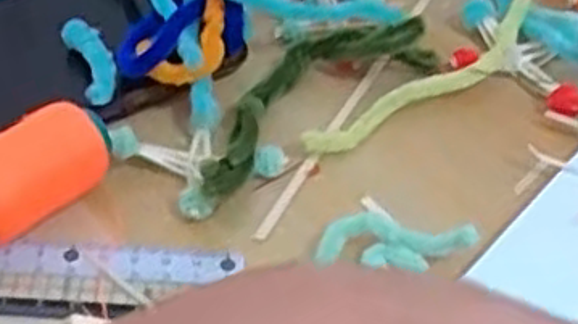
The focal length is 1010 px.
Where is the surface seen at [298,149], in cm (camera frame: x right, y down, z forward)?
(0.3, -0.5, 35.9)

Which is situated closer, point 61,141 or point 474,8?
point 61,141

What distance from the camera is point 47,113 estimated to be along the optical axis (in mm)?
330

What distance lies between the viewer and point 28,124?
32.7 cm

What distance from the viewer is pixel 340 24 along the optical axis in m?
0.393

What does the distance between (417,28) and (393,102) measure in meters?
0.029

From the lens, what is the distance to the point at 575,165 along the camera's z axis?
0.361m

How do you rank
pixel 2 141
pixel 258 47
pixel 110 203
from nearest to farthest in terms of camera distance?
pixel 2 141 → pixel 110 203 → pixel 258 47

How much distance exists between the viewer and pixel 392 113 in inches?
14.85

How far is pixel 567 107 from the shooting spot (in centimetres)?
38.4

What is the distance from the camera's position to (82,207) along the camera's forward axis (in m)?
0.359

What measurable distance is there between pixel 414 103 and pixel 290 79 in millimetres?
48

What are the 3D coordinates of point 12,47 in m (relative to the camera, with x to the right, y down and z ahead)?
(-0.113, -0.047, 0.413)

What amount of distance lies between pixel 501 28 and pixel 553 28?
0.022m

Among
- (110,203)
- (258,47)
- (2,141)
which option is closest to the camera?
(2,141)

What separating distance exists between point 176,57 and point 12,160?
0.070 metres

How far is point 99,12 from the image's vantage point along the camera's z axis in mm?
433

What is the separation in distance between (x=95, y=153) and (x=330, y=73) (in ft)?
0.361

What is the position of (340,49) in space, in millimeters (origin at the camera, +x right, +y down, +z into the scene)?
(20, -43, 385)

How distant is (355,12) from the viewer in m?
0.396

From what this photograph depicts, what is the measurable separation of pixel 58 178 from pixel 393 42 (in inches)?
5.29

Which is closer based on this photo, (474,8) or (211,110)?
(211,110)

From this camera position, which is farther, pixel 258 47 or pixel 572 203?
pixel 258 47
